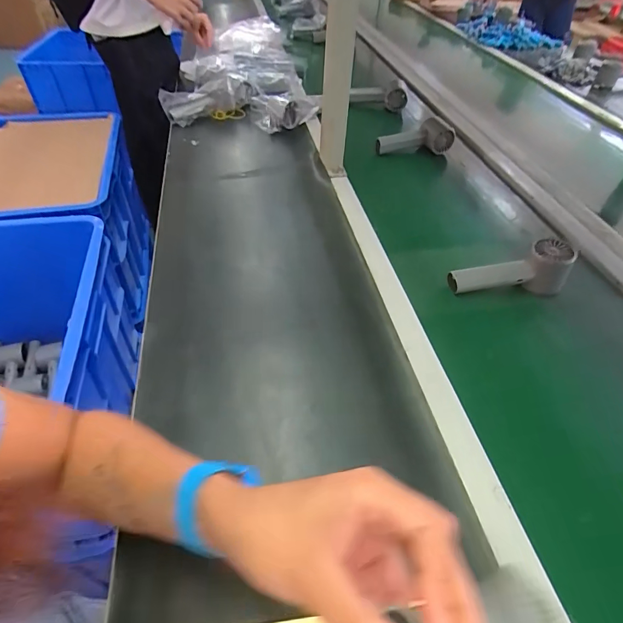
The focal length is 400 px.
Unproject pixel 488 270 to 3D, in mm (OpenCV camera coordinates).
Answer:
(240, -56, 544)

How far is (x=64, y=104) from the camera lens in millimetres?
1420

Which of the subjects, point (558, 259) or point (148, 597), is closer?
point (148, 597)

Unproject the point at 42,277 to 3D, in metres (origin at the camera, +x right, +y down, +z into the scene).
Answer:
(-0.534, -0.068, 0.798)

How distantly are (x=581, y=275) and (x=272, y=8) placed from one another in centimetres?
216.7

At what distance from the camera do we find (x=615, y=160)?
168.3 cm

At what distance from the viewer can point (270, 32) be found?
4.451 feet

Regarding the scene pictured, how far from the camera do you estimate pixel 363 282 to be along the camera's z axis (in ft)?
1.855

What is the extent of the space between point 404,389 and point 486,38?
1.707 meters

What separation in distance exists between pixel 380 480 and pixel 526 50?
73.40 inches

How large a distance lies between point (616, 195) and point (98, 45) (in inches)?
54.52

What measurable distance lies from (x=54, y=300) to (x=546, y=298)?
89.1 centimetres

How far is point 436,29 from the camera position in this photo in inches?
72.71

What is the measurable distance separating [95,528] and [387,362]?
0.582 m

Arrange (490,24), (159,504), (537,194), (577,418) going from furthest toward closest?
(490,24) → (537,194) → (577,418) → (159,504)

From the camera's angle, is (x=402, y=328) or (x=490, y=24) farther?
(x=490, y=24)

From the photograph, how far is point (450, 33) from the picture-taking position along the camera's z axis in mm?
1822

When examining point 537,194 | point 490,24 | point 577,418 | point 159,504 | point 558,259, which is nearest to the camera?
point 159,504

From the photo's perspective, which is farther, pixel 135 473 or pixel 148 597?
pixel 148 597

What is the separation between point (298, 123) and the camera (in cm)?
94.3

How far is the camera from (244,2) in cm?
188.2

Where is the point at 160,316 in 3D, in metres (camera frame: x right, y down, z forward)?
(-0.213, 0.007, 0.566)

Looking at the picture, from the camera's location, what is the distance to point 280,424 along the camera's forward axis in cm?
43.5
